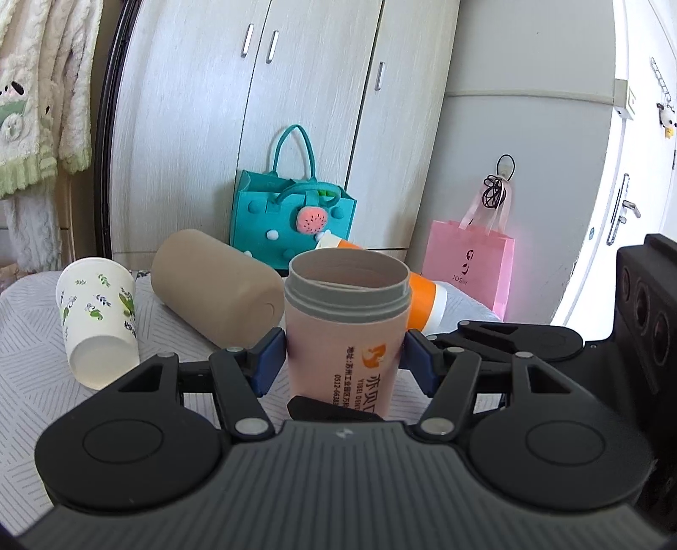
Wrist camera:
Question: How far is the spot at (351, 108) from where the picture was taken?
Answer: 88.3cm or so.

Question: The spot at (184, 164) or the spot at (246, 344): which one is nearer the camera?
Answer: The spot at (246, 344) is in front.

Question: camera to the spot at (172, 113) distance pls
Answer: The camera is 64.5cm from the spot at (172, 113).

Question: Need depth of the spot at (252, 79) from the camera.
Answer: The spot at (252, 79) sits about 71.0cm away.

Question: The spot at (169, 307) and the spot at (368, 195): how much farther off is the second one?
Answer: Estimated 79.9cm.

